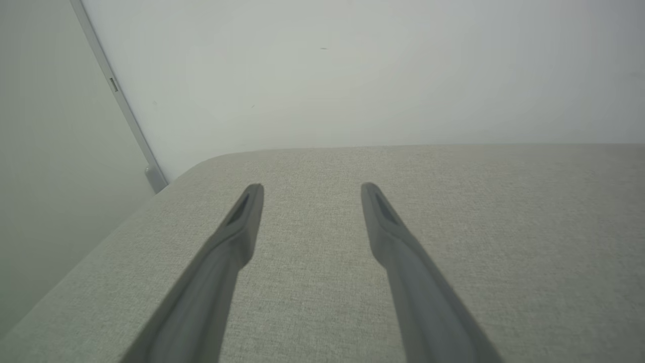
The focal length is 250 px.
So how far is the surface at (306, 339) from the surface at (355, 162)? 10.7 inches
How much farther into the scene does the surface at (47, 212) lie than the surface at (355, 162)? 5.3 inches
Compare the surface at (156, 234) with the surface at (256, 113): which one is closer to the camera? The surface at (156, 234)
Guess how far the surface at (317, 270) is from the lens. 9.0 inches
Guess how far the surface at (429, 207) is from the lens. 10.9 inches
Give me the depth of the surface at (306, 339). 7.2 inches
